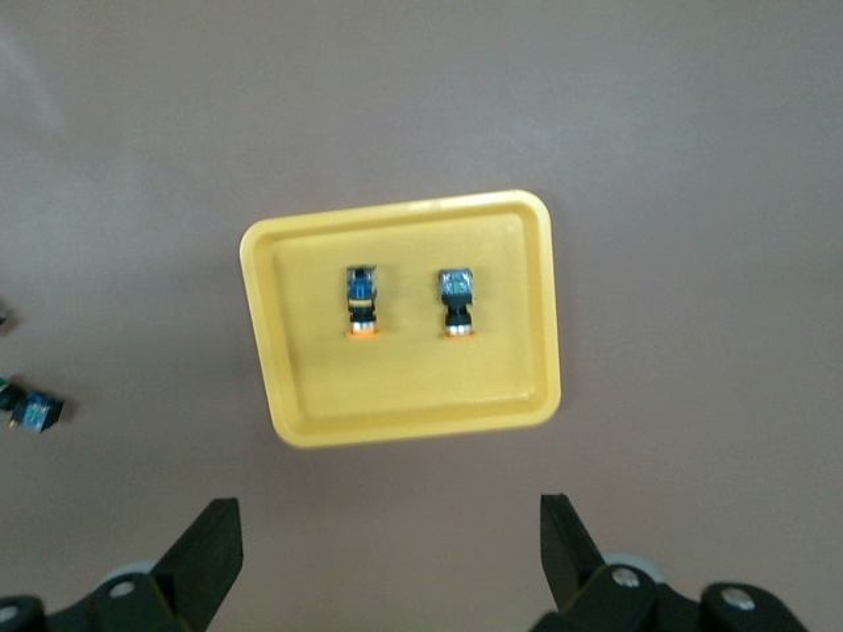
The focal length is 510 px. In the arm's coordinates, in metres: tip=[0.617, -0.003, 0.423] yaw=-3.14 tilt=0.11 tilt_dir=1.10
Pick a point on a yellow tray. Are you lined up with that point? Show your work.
Yellow tray: at (405, 382)
Where the gripper would land: (430, 290)
Error right in the image ≈ -0.031 m
Error up in the image ≈ -0.110 m
Image right, in the arm's axes = (cos(yaw), sin(yaw)) = (cos(-3.14), sin(-3.14)) = (-1.000, -0.002)
Image up, in the arm's axes = (-sin(yaw), cos(yaw)) = (0.002, -1.000)
Move = error right * image right + error up * image up = -0.031 * (-1.000, -0.002) + (-0.110) * (0.002, -1.000) = (0.031, 0.110) m
Target = tip + move = (0.617, -0.003) + (0.031, 0.110) = (0.648, 0.107) m
Distance to move = sqrt(0.031^2 + 0.110^2) = 0.114 m
Lined up (within 0.02 m)? 0.114 >= 0.02, so no
